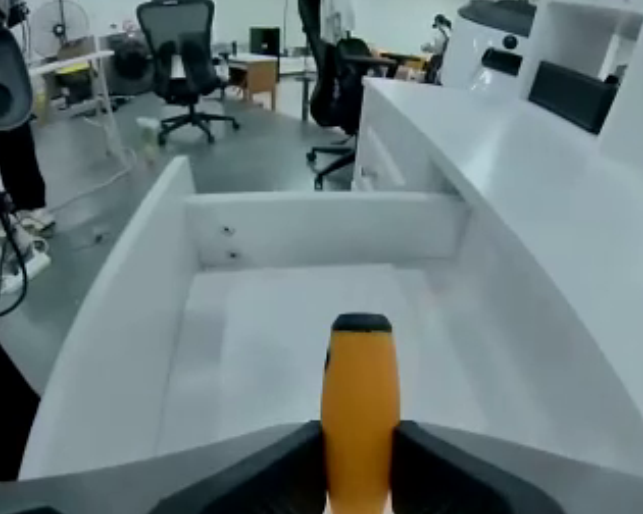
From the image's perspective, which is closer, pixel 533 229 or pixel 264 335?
pixel 533 229

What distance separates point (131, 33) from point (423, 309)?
4.037 metres

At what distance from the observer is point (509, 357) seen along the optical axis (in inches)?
8.65

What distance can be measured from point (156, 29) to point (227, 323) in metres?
2.186

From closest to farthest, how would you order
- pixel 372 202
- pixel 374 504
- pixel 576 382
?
pixel 374 504 < pixel 576 382 < pixel 372 202

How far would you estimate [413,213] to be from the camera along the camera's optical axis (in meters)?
0.293

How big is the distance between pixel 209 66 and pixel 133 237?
2.096m

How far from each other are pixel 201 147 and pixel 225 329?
2.175 m

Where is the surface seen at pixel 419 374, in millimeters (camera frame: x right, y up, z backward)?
(73, -90, -218)

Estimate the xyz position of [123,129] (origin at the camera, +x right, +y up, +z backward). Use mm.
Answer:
(-1714, 1087, -2388)

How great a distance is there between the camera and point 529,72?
1.785 feet

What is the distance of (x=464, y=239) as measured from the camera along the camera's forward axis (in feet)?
0.993

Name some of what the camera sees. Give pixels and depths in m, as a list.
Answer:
- open drawer [299, 321]: 0.252 m
- screwdriver [356, 427]: 0.092 m

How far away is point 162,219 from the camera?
0.220 meters

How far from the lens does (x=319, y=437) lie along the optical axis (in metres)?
0.094

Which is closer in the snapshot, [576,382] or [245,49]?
[576,382]

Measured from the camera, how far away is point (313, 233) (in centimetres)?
29.5

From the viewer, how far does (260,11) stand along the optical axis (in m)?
4.150
